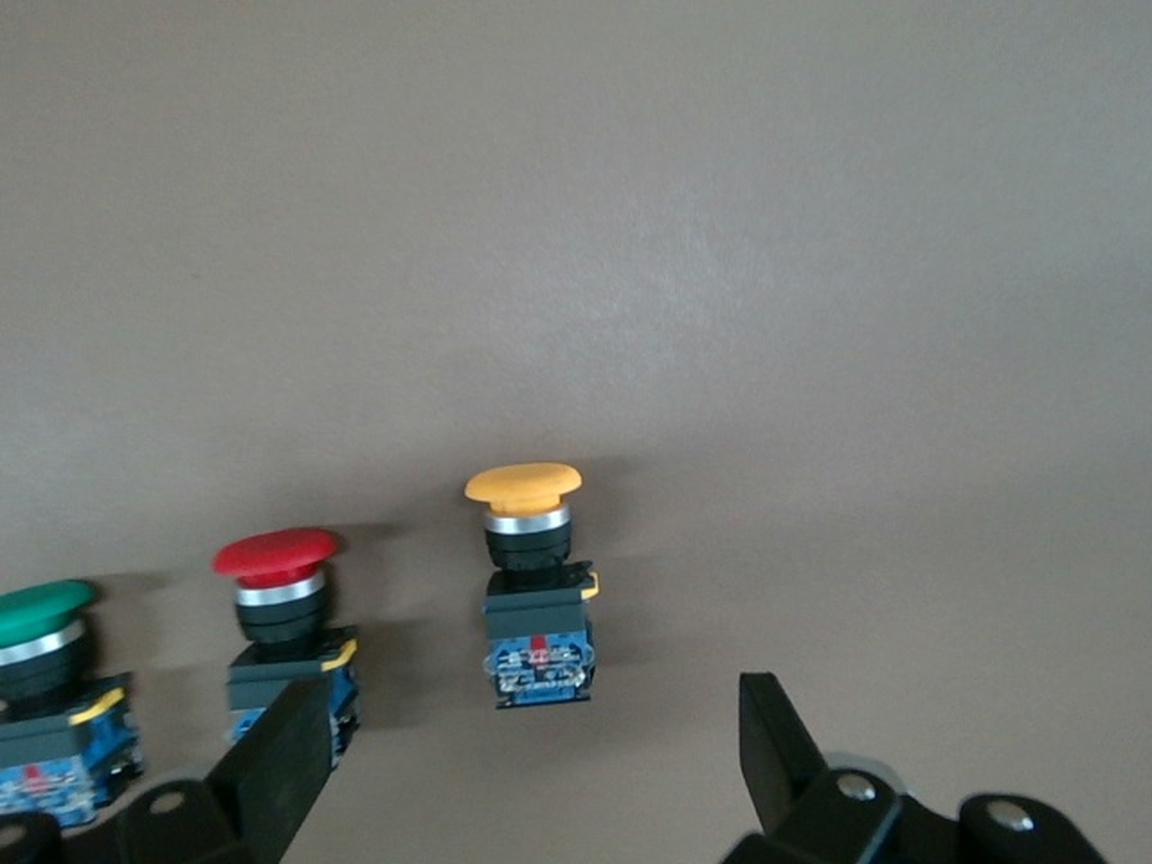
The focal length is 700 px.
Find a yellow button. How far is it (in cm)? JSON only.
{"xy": [513, 490], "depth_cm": 23.4}
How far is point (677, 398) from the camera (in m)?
0.258
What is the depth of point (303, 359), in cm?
25.3
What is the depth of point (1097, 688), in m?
0.270
